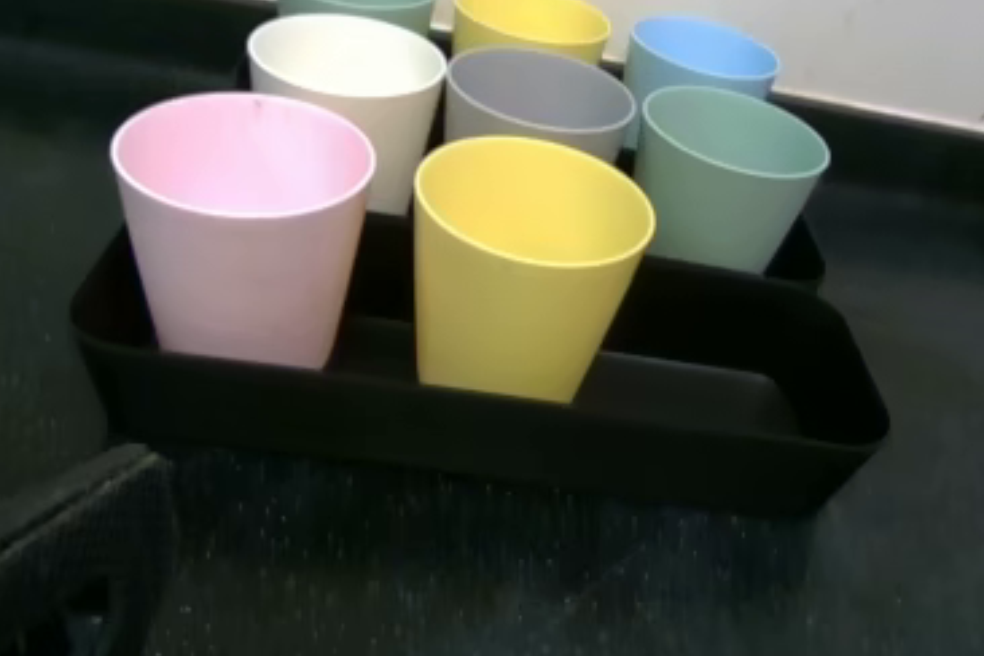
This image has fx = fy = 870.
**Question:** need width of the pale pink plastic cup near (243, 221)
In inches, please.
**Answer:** 2.6 in

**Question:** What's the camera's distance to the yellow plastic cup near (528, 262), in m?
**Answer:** 0.247 m

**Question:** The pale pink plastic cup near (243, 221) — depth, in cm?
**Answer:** 23.8 cm

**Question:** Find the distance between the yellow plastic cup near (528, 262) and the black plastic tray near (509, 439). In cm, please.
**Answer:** 6.2 cm

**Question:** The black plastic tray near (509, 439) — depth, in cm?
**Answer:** 27.4 cm

